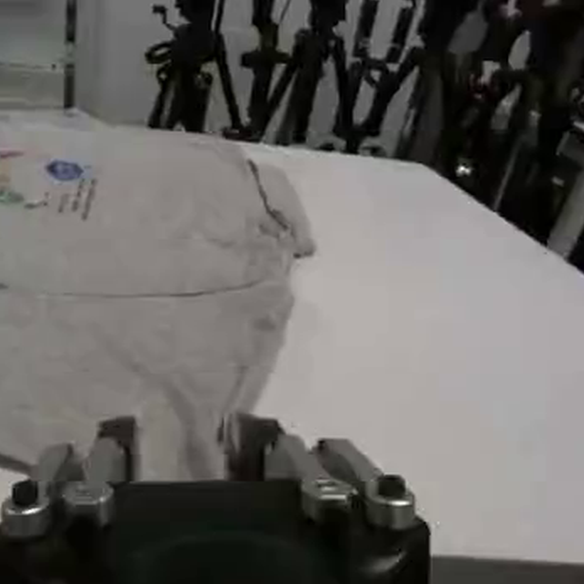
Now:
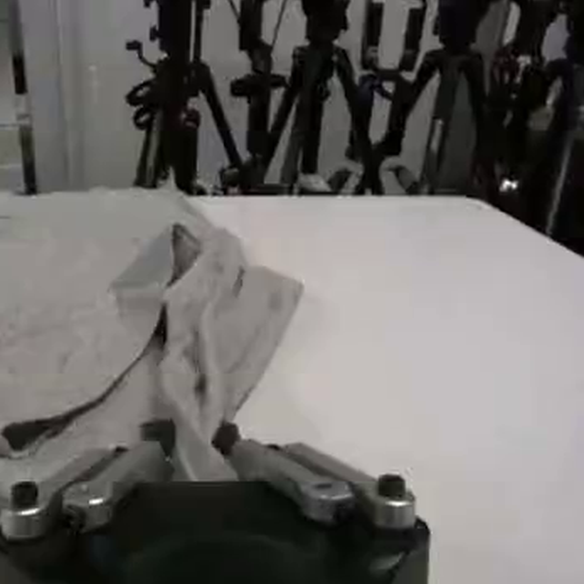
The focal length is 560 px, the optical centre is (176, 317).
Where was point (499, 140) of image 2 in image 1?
[460, 133]
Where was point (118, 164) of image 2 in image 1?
[126, 115]
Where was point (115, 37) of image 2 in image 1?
out of view
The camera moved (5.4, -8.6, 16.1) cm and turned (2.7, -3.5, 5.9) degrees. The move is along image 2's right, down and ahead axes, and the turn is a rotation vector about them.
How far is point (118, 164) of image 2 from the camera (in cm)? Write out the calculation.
In image 1: (126, 115)
Lens distortion: small
With the camera's turn undone = (126, 115) rotated by (-2.7, 3.5, -5.9) degrees = (142, 149)
Parallax in x = 142 - 118 = 24 px
Pixels from centre = 142 - 176 = -34 px
Depth = (focal length * move right - pixels from centre * move ahead) / parallax = (560 * 5.4 - (-34) * 16.1) / 24 = (3024 - (-547.4)) / 24 = 3571.4 / 24 = 148.8 cm
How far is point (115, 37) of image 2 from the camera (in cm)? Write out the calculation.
In image 1: out of view, so can't triangulate
Estimated depth: about 131.8 cm
